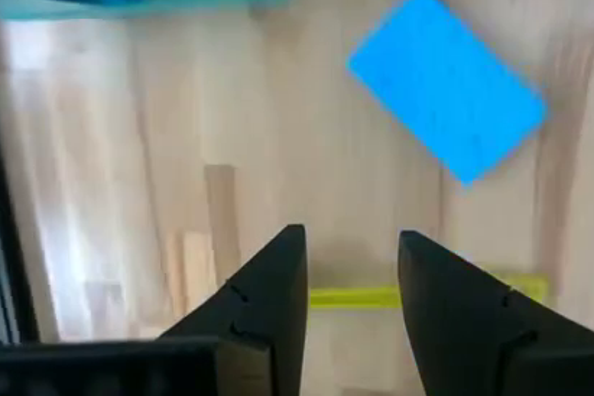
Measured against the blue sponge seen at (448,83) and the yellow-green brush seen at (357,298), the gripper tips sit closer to the blue sponge.
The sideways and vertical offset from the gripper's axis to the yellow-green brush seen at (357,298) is 0.018 m to the right and 0.134 m down.
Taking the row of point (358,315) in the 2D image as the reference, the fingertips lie above it.
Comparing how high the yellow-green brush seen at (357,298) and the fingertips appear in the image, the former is lower.
